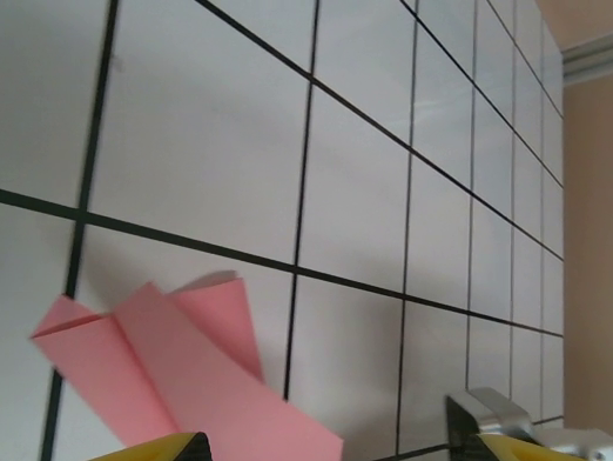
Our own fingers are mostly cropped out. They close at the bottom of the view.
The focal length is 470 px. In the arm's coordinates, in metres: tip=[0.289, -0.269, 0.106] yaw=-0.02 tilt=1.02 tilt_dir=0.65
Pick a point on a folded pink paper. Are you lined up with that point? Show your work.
Folded pink paper: at (181, 388)
Where the gripper would land, going straight down: (107, 404)
Gap right in the picture ≈ 0.026 m
Gap up in the picture ≈ 0.004 m
Picture right, in the arm's axes = (cos(yaw), sin(yaw)) = (cos(-0.02), sin(-0.02)) = (1.000, -0.020)
Picture up, in the arm's axes = (-sin(yaw), cos(yaw)) = (0.020, 1.000)
Move = gap right × picture right + gap up × picture up = 0.026 × (1.000, -0.020) + 0.004 × (0.020, 1.000) = (0.026, 0.003) m
Goal = tip + move = (0.289, -0.269) + (0.026, 0.003) = (0.315, -0.266) m
Length of the move = √(0.026² + 0.003²) = 0.026 m
Lined up (within 0.02 m)? 0.026 ≥ 0.02, so no
